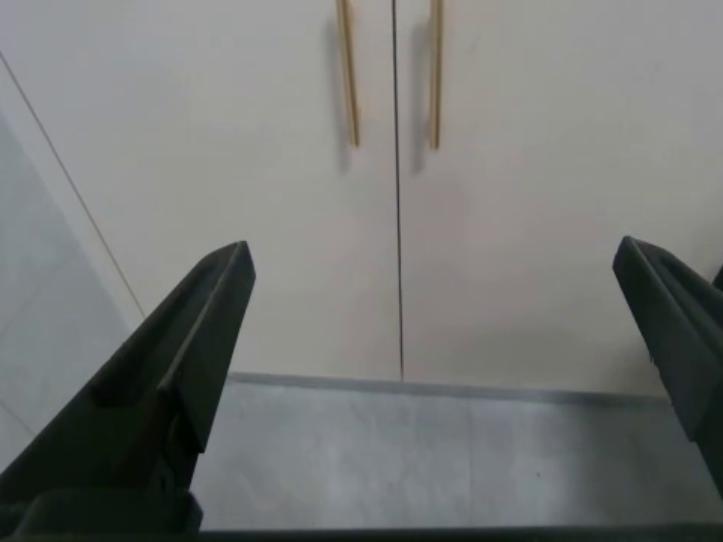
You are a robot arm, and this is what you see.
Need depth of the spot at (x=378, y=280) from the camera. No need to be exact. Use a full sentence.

The distance between the camera and the spot at (x=378, y=280) comes out to 0.67 m.

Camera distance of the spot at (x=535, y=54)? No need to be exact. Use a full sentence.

The spot at (x=535, y=54) sits 0.44 m from the camera.

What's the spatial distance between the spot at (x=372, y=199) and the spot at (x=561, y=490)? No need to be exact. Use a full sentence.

From the spot at (x=372, y=199) to the spot at (x=561, y=490) it is 0.57 m.

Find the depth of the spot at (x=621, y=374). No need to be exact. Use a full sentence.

The camera is separated from the spot at (x=621, y=374) by 0.74 m.

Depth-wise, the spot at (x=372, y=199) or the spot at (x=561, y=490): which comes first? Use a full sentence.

Between the spot at (x=561, y=490) and the spot at (x=372, y=199), the nearer to the camera turns out to be the spot at (x=372, y=199).

